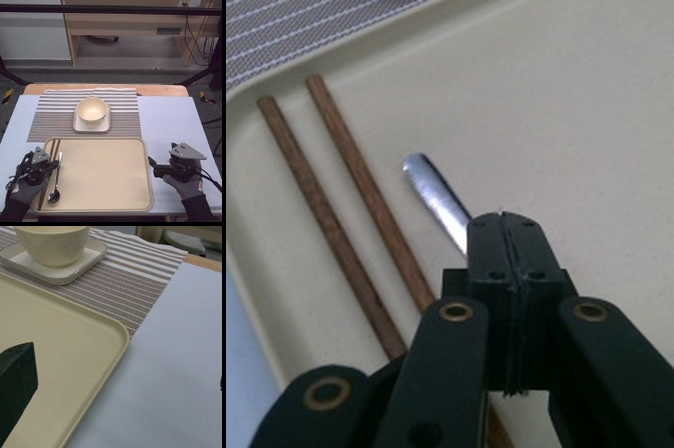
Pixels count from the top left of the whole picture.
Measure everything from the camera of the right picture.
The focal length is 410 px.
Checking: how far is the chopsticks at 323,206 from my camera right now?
It's 14.0 cm away.
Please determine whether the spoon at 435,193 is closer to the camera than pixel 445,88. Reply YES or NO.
YES
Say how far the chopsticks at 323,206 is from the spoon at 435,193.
Around 3.9 cm, point to point.
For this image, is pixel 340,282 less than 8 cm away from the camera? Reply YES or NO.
NO
